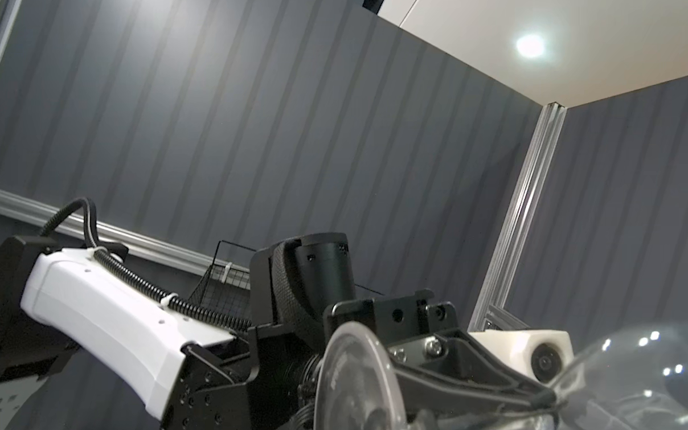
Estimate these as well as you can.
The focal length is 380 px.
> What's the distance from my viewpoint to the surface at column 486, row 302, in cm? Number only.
85.5
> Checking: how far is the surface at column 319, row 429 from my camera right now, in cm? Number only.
16.7
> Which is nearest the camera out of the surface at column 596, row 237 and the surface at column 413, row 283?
surface at column 596, row 237
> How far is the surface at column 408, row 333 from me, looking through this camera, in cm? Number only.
20.6
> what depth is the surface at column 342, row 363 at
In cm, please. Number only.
14.5
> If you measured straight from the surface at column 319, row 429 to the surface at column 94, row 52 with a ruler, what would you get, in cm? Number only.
79.9
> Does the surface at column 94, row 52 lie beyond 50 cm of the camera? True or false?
True.
